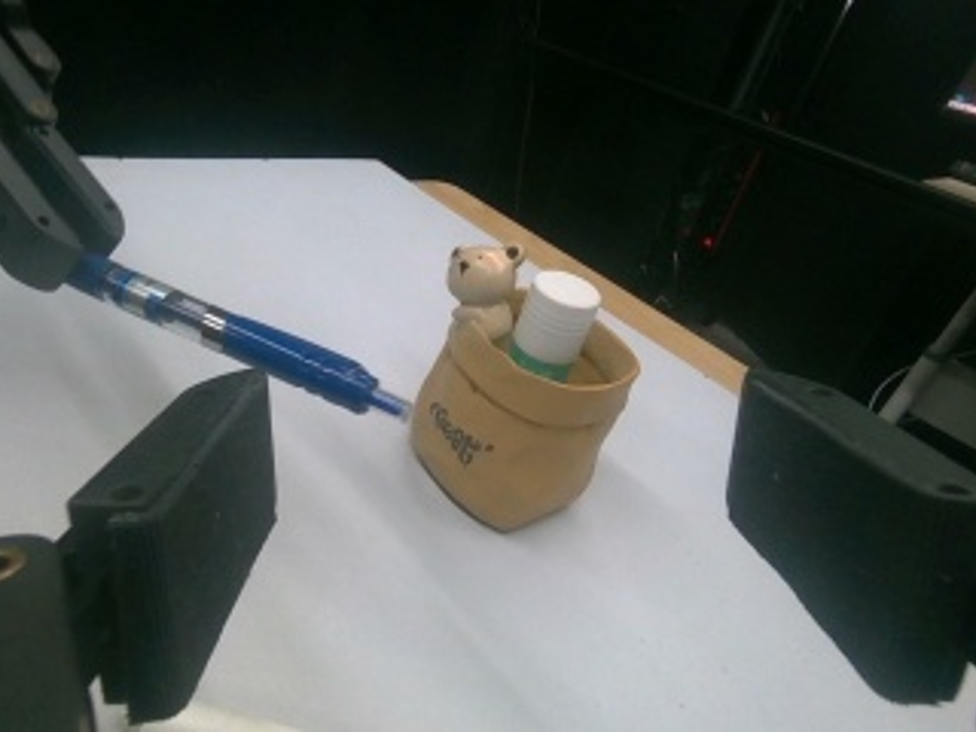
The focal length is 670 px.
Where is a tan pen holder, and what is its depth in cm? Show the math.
Location: (510, 428)
Opposite edges: (431, 372), (598, 448)
Apparent size = √((598 - 431)² + (448 - 372)²) = 183 px
True size ≈ 7.4 cm
Depth = focal length · true size / apparent size = 670 · 7.4 / 183 = 27.1 cm
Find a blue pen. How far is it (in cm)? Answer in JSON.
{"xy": [306, 364], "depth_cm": 17.5}
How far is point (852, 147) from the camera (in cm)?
170.4
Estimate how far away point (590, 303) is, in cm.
23.3
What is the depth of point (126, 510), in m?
0.06
